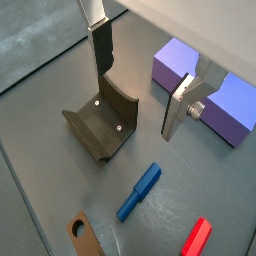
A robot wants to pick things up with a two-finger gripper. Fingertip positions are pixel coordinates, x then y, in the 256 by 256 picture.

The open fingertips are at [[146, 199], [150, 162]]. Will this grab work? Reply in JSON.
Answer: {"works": false, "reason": "slips"}

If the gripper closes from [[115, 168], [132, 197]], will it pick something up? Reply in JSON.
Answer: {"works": false, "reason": "finger_hits_object"}

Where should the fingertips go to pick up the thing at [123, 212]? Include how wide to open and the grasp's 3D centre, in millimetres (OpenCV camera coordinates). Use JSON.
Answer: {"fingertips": [[130, 181], [147, 205]], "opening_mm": 44, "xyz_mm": [26, 90, 286]}

